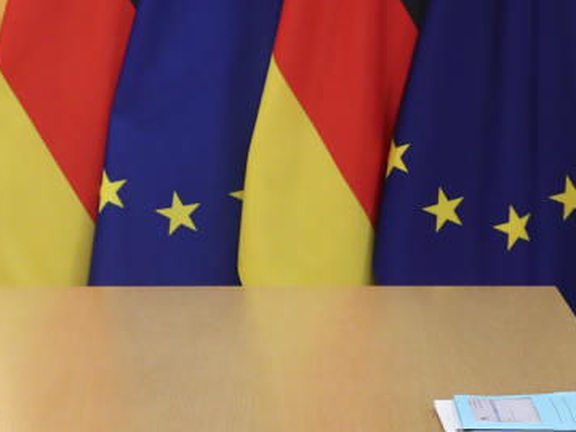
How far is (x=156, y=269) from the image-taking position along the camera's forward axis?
14.0 feet

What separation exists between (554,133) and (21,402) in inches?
76.9

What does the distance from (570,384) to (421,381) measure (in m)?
0.24

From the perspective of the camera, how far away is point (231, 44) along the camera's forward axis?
4293 millimetres

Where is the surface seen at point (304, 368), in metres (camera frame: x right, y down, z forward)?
(0.03, 0.26, 2.86)

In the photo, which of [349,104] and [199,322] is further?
[349,104]

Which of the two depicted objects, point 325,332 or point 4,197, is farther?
point 4,197

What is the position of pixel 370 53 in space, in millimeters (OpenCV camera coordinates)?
(203, -400, 4237)

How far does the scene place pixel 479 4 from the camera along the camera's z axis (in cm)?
423

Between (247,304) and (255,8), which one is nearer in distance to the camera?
(247,304)

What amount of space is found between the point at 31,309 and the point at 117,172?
38.5 inches

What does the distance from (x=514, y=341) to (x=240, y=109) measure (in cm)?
144

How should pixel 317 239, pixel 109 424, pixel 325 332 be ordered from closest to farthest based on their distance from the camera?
pixel 109 424 < pixel 325 332 < pixel 317 239

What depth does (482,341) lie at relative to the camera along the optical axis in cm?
307

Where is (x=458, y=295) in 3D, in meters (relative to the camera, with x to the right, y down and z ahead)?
(0.35, 0.16, 3.51)

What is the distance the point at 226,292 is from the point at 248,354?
0.56 meters

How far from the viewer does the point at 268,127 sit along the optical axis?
4170 mm

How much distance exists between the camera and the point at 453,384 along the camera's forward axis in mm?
2762

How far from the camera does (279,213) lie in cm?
418

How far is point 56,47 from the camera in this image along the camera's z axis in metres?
4.32

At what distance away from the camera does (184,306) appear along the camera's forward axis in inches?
133

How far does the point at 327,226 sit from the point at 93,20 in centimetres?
80

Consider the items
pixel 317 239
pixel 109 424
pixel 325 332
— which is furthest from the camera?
pixel 317 239
